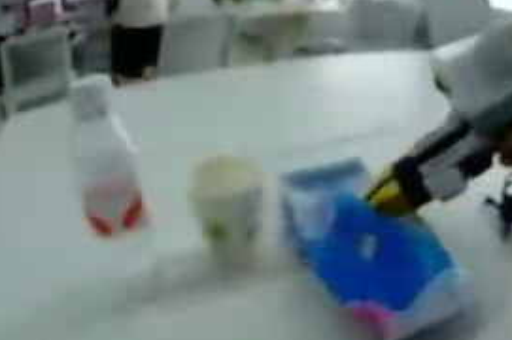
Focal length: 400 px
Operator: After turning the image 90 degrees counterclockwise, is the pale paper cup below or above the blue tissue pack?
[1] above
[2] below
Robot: 2
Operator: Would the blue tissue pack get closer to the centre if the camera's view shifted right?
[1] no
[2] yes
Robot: 2
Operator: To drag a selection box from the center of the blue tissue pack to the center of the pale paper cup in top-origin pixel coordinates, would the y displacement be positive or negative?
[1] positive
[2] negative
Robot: 2
